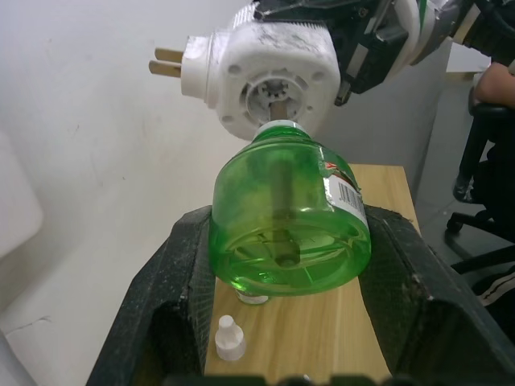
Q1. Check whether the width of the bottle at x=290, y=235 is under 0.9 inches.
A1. no

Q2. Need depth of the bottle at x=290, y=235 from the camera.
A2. ~75 millimetres

